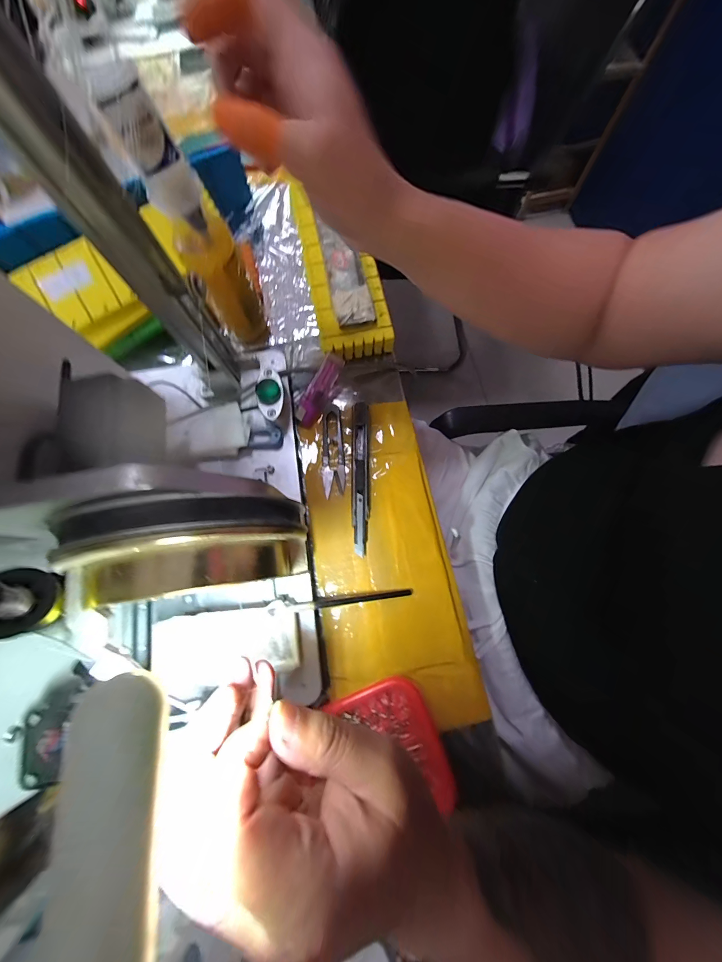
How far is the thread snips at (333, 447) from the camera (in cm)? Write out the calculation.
Opposite edges: (329, 408), (329, 499)
Physical size across the line of sight ≈ 9.4 cm
Apparent size = 499 - 408 = 91 px
Focal length ≈ 330 px
Distance = focal length × physical size / apparent size = 330 × 9.4 / 91 = 34.1 cm
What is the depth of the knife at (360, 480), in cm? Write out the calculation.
Opposite edges: (361, 403), (360, 556)
Physical size across the line of sight ≈ 15.5 cm
Apparent size = √((361 - 360)² + (556 - 403)²) = 153 px
Distance = focal length × physical size / apparent size = 330 × 15.5 / 153 = 33.4 cm
